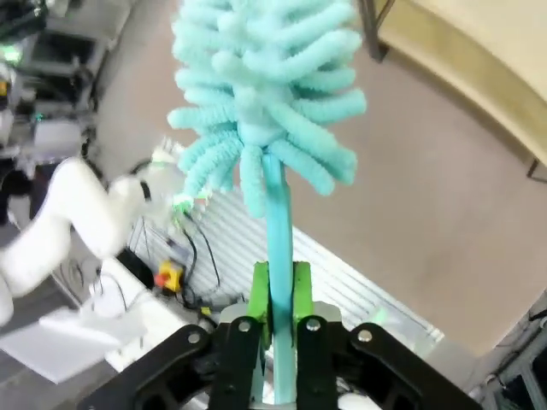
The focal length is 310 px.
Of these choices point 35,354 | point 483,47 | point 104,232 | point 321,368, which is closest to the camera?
point 321,368

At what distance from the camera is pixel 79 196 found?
0.595 meters

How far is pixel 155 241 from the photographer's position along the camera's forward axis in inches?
40.88

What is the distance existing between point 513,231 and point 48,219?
3.372 feet

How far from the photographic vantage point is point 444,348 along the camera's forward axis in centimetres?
146.7

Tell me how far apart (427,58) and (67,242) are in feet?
2.667

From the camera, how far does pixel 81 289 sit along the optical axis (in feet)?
8.614

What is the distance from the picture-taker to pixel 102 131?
206.2cm

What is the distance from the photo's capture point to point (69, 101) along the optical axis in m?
1.832

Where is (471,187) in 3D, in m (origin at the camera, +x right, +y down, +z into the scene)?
(0.403, -0.048, 0.539)

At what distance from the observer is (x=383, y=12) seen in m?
0.389

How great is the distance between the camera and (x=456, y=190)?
0.552 metres

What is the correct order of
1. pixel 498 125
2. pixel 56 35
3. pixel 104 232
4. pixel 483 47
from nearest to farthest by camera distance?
pixel 483 47 → pixel 498 125 → pixel 104 232 → pixel 56 35

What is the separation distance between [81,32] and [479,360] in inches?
131.14

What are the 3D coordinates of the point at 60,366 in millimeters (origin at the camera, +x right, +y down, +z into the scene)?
(-565, 411, 603)

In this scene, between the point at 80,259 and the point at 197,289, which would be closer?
the point at 197,289

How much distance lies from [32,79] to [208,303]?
1928 mm

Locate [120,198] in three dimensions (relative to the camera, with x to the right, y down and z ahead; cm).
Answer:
(-37.0, -3.0, 68.3)

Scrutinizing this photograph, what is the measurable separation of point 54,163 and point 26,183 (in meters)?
0.335

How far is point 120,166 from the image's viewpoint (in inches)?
80.78

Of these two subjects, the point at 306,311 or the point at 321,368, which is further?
the point at 306,311

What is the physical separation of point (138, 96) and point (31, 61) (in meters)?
1.463

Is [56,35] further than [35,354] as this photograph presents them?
Yes
